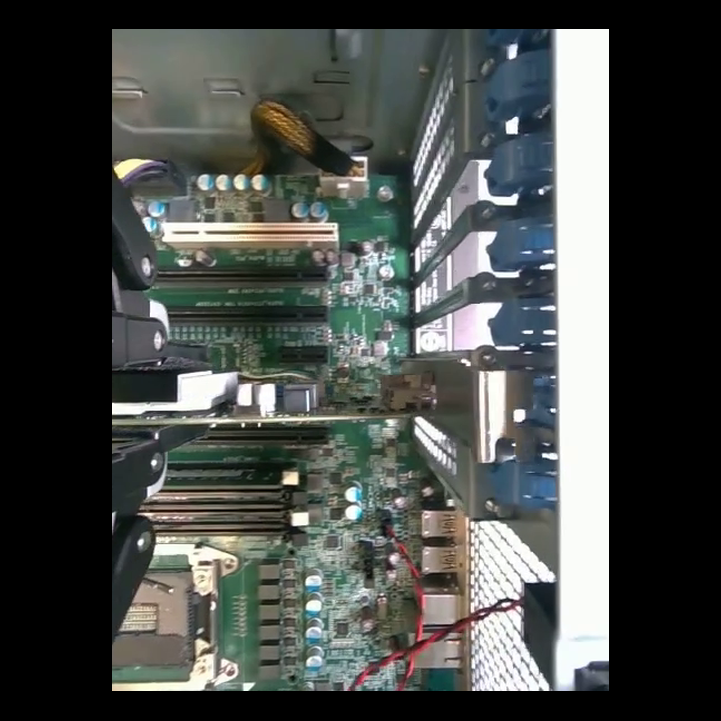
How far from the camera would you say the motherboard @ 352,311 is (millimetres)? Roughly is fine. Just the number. 231
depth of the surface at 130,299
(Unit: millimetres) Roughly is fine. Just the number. 100
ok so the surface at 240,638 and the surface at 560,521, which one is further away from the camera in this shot surface at 240,638
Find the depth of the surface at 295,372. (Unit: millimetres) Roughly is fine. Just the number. 228
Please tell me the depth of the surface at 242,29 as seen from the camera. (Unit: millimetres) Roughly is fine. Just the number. 139
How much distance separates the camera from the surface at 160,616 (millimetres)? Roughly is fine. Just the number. 225
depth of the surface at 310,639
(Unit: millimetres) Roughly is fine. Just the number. 225
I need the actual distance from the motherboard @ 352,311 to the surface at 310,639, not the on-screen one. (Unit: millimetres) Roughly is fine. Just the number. 171
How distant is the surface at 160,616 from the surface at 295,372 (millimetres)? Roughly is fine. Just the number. 145
